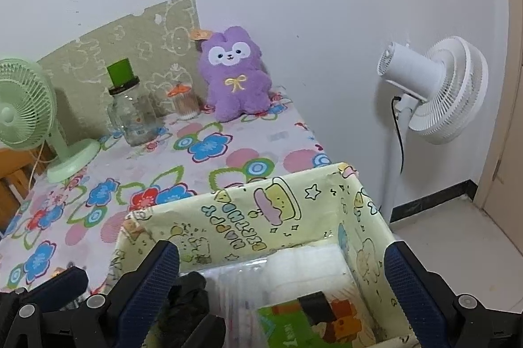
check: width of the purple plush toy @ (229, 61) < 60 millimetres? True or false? False.
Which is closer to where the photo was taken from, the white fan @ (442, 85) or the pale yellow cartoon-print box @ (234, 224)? The closer one is the pale yellow cartoon-print box.
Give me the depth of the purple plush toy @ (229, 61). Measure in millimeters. Looks like 531 millimetres.
